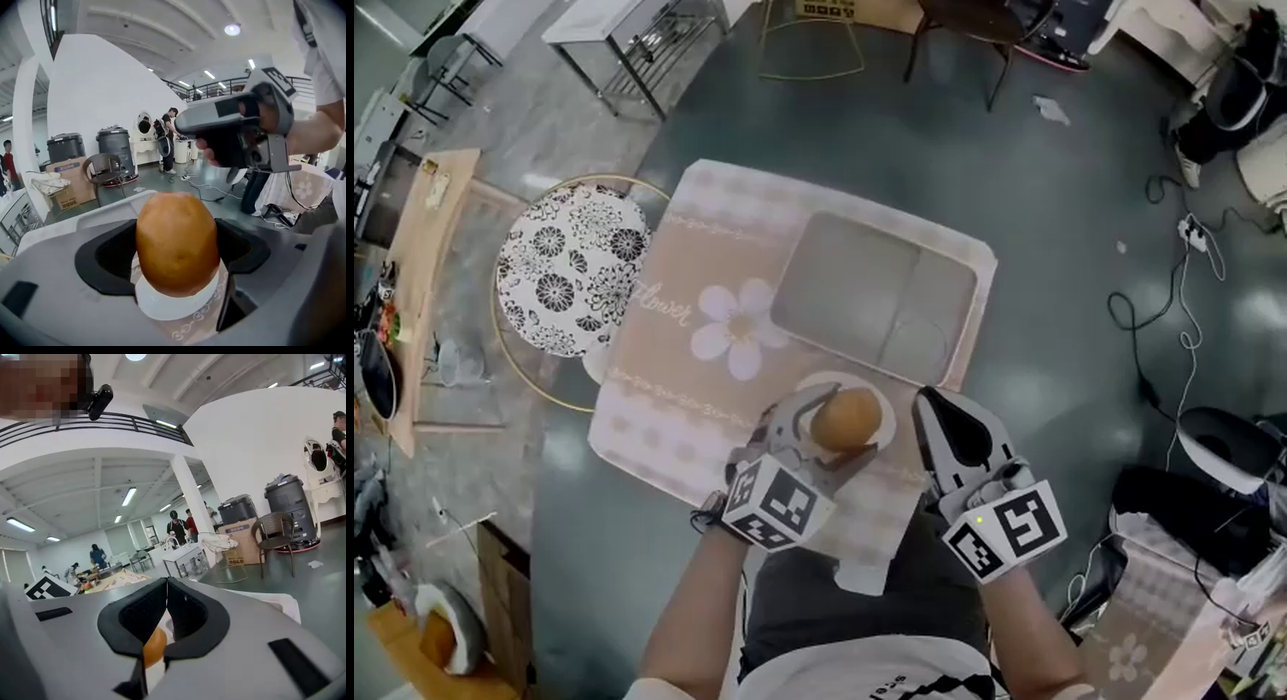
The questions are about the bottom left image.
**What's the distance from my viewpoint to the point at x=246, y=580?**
Approximately 1.11 m

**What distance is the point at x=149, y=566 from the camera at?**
Approximately 4.45 m

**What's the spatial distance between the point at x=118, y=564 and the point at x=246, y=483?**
Approximately 3.91 m

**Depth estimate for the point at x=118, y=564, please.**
Approximately 3.01 m

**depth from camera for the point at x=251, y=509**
Approximately 1.44 m

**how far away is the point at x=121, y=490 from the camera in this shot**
Approximately 2.73 m

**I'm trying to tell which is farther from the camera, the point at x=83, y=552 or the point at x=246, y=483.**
The point at x=83, y=552

